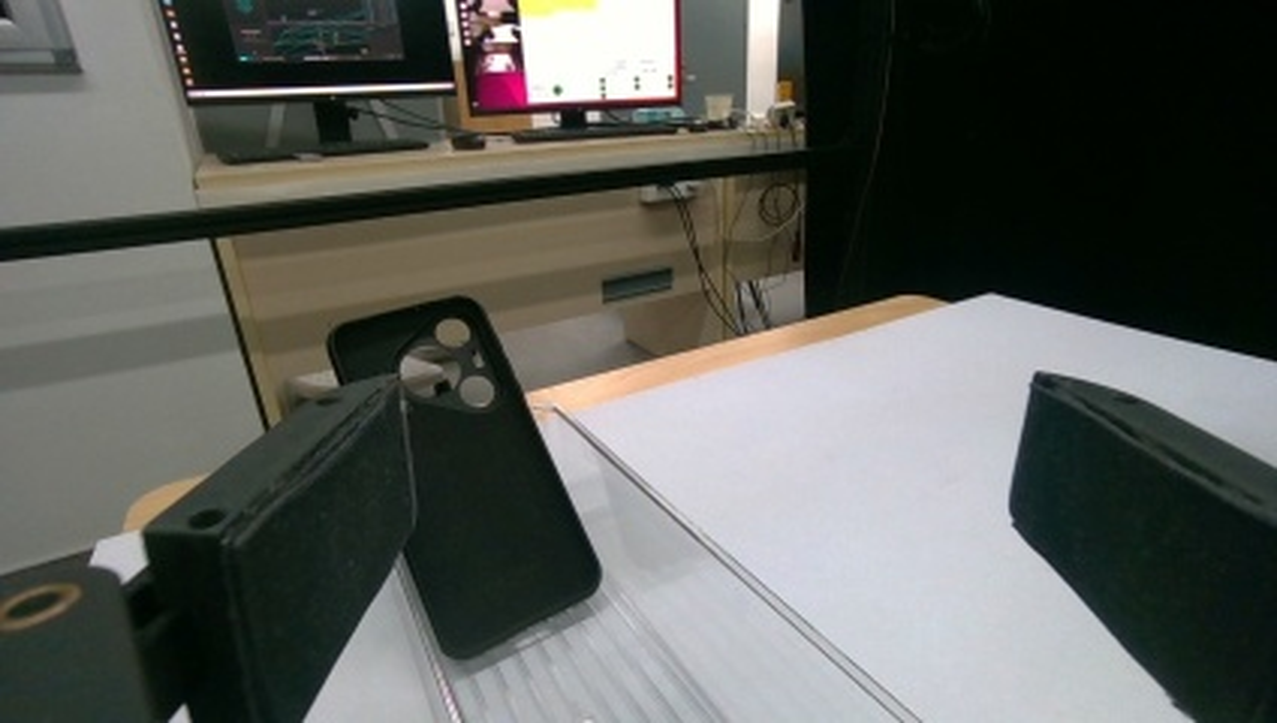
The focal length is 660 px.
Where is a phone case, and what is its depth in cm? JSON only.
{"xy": [504, 564], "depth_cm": 29.6}
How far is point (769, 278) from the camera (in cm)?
191.4
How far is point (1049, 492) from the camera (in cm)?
8.8
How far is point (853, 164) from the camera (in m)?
1.516
